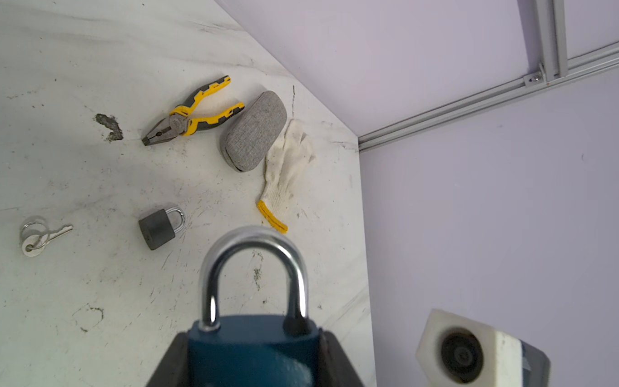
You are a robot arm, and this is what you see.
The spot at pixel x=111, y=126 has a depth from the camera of 283 mm.
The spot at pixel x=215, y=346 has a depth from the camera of 82 mm.
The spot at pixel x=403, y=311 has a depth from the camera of 713 mm.
